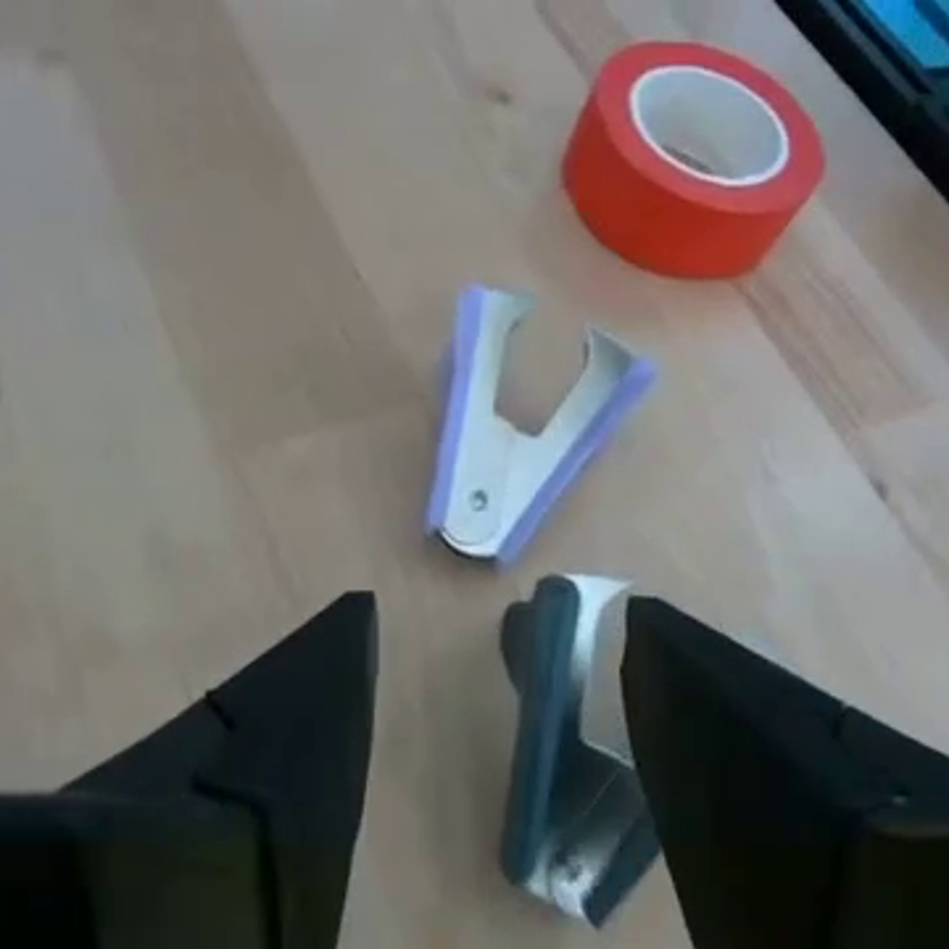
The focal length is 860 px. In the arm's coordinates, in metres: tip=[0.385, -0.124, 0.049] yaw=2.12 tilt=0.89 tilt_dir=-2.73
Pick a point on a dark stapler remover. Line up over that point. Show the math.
Dark stapler remover: at (568, 752)
Where the gripper would land: (423, 739)
Gap right in the picture ≈ 0.018 m
Gap up in the picture ≈ -0.009 m
Picture right, in the arm's axes = (cos(yaw), sin(yaw)) = (cos(2.12), sin(2.12)) = (-0.522, 0.853)
Picture up, in the arm's axes = (-sin(yaw), cos(yaw)) = (-0.853, -0.522)
Move = gap right · picture right + gap up · picture up = 0.018 · (-0.522, 0.853) + (-0.009) · (-0.853, -0.522) = (-0.002, 0.020) m
Goal = tip + move = (0.385, -0.124) + (-0.002, 0.020) = (0.383, -0.104) m
Distance to move = √((-0.002)² + 0.020²) = 0.02010 m
Already lined up (within 0.02 m)? 0.02010 ≥ 0.02, so no
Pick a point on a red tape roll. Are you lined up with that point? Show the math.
Red tape roll: at (694, 162)
Where the gripper would land: (423, 739)
Gap right in the picture ≈ 0.070 m
Gap up in the picture ≈ 0.147 m
Picture right, in the arm's axes = (cos(yaw), sin(yaw)) = (cos(2.12), sin(2.12)) = (-0.522, 0.853)
Picture up, in the arm's axes = (-sin(yaw), cos(yaw)) = (-0.853, -0.522)
Move = gap right · picture right + gap up · picture up = 0.070 · (-0.522, 0.853) + 0.147 · (-0.853, -0.522) = (-0.162, -0.017) m
Goal = tip + move = (0.385, -0.124) + (-0.162, -0.017) = (0.223, -0.141) m
Distance to move = √((-0.162)² + (-0.017)²) = 0.163 m
Lined up (within 0.02 m)? 0.163 ≥ 0.02, so no
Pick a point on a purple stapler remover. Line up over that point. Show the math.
Purple stapler remover: at (507, 433)
Where the gripper would land: (423, 739)
Gap right in the picture ≈ 0.015 m
Gap up in the picture ≈ 0.059 m
Picture right, in the arm's axes = (cos(yaw), sin(yaw)) = (cos(2.12), sin(2.12)) = (-0.522, 0.853)
Picture up, in the arm's axes = (-sin(yaw), cos(yaw)) = (-0.853, -0.522)
Move = gap right · picture right + gap up · picture up = 0.015 · (-0.522, 0.853) + 0.059 · (-0.853, -0.522) = (-0.058, -0.018) m
Goal = tip + move = (0.385, -0.124) + (-0.058, -0.018) = (0.327, -0.142) m
Distance to move = √((-0.058)² + (-0.018)²) = 0.061 m
Already lined up (within 0.02 m)? 0.061 ≥ 0.02, so no
